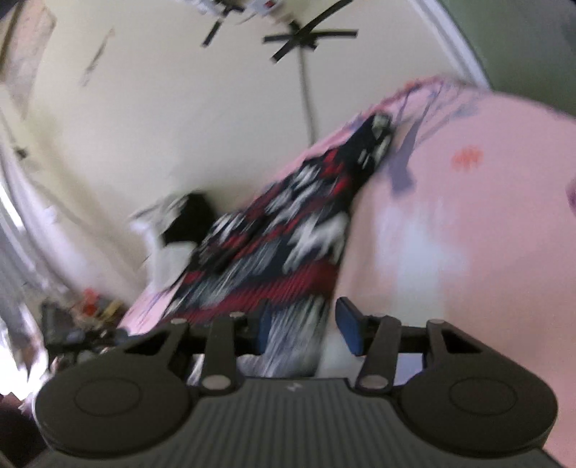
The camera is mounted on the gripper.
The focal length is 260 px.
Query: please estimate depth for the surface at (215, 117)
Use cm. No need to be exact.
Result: Approximately 61 cm.
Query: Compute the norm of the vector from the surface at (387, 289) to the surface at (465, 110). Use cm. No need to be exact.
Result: Approximately 23 cm.
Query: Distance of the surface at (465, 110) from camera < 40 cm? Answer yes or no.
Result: Yes.
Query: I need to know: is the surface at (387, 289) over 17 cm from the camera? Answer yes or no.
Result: No.
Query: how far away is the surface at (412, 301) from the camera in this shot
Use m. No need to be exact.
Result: Approximately 0.12 m.
